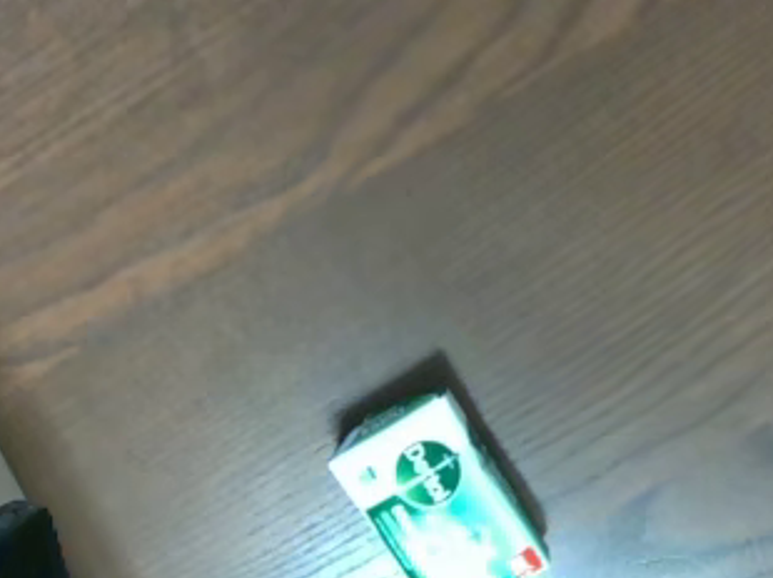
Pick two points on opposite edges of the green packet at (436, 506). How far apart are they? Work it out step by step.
Physical span ~ 5.5 cm
Endpoints: (385, 540), (498, 466)
Apparent span = sqrt((498 - 385)**2 + (540 - 466)**2) = 135 px
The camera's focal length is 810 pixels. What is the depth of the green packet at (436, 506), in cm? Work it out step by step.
Distance from the camera = focal length * physical span / apparent span = 810 * 5.5 / 135 = 33.0 cm
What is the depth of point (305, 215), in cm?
34.9
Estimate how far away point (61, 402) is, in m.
0.36
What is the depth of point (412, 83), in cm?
34.4
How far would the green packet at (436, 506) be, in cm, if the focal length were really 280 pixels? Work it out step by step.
Distance from the camera = focal length * physical span / apparent span = 280 * 5.5 / 135 = 11.4 cm
